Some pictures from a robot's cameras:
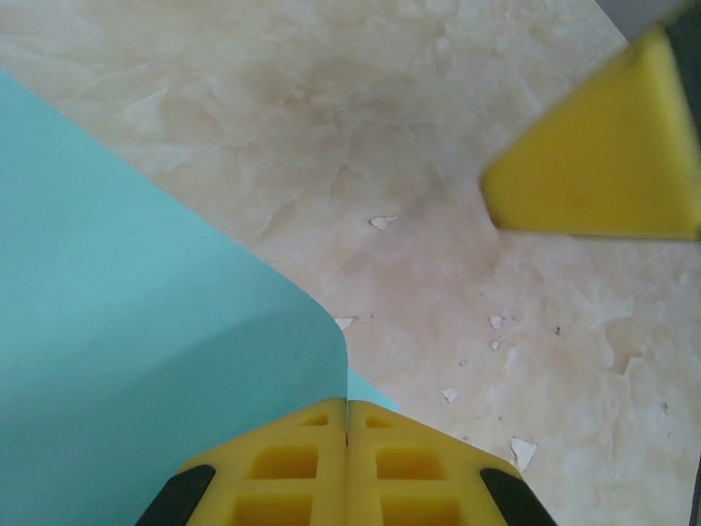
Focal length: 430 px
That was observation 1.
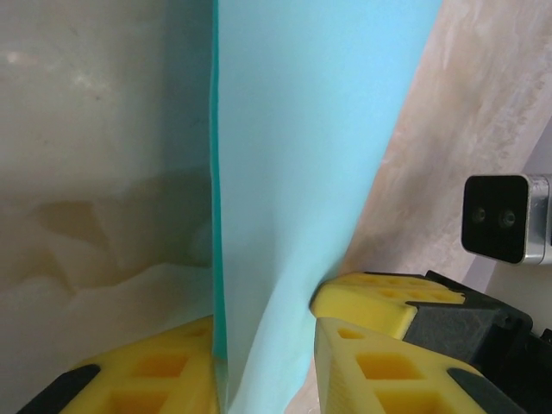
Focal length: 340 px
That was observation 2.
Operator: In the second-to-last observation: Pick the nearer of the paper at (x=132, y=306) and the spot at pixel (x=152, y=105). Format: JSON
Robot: {"answer": "paper at (x=132, y=306)"}
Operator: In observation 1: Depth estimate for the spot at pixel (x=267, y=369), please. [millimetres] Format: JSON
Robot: {"answer_mm": 143}
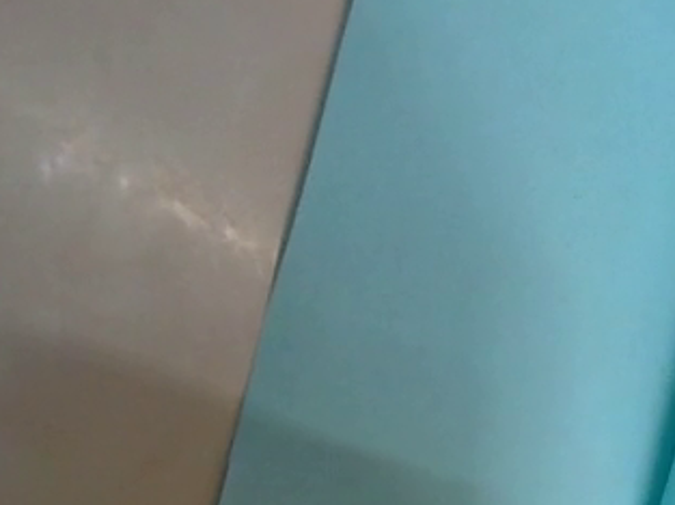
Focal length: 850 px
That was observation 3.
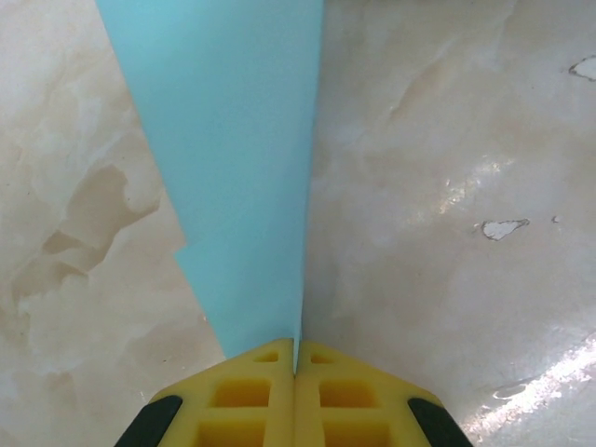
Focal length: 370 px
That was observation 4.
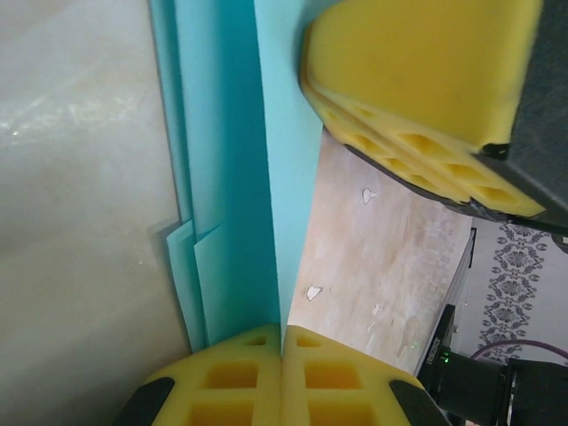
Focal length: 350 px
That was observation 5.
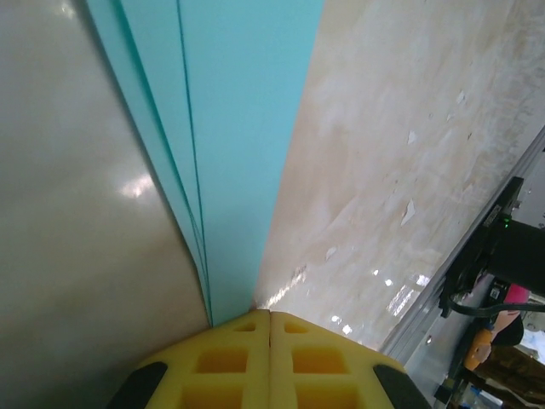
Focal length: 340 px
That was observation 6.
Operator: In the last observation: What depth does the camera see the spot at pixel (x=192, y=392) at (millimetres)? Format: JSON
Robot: {"answer_mm": 59}
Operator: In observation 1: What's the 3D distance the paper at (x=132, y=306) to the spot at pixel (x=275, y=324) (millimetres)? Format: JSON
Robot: {"answer_mm": 46}
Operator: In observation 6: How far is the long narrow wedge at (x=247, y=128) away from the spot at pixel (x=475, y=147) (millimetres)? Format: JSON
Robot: {"answer_mm": 196}
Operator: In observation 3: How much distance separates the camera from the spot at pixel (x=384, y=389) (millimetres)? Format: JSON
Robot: {"answer_mm": 71}
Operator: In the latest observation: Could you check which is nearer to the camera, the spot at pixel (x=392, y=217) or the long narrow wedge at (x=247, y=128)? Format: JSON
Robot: {"answer": "long narrow wedge at (x=247, y=128)"}
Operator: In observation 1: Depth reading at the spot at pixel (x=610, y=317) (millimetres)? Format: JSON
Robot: {"answer_mm": 248}
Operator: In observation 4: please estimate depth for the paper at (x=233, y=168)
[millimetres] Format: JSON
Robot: {"answer_mm": 117}
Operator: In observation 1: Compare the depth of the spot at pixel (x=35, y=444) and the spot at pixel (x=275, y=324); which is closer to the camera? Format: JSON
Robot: {"answer": "spot at pixel (x=35, y=444)"}
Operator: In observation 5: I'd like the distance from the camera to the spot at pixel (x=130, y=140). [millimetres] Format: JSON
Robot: {"answer_mm": 57}
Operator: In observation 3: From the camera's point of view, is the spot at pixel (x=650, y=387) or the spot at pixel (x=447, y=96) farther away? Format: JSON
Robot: {"answer": "spot at pixel (x=650, y=387)"}
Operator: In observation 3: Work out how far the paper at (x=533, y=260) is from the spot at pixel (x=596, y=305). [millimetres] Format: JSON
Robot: {"answer_mm": 12}
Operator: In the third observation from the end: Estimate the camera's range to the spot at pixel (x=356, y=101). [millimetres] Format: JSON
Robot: {"answer_mm": 112}
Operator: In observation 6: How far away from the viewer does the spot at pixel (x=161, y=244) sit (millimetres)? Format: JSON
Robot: {"answer_mm": 61}
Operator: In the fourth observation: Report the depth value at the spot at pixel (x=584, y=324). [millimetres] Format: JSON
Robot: {"answer_mm": 96}
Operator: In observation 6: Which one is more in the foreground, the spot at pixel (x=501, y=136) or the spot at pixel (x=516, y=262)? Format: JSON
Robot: {"answer": "spot at pixel (x=501, y=136)"}
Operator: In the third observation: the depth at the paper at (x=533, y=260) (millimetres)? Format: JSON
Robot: {"answer_mm": 77}
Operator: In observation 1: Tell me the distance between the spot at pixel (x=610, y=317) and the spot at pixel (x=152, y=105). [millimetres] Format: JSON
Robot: {"answer_mm": 259}
